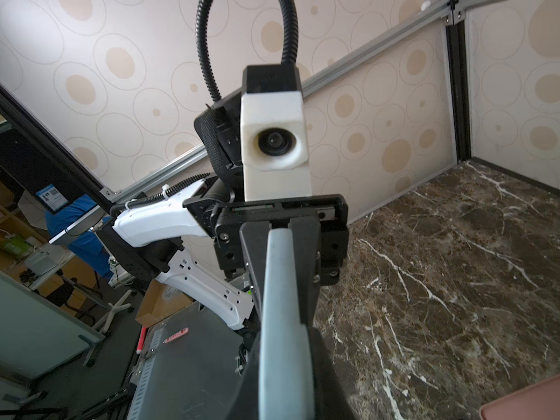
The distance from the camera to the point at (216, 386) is 59.1 cm.
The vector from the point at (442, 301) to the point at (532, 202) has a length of 33.2 cm.
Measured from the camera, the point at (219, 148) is 21.8 cm away.
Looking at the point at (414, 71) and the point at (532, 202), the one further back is the point at (414, 71).
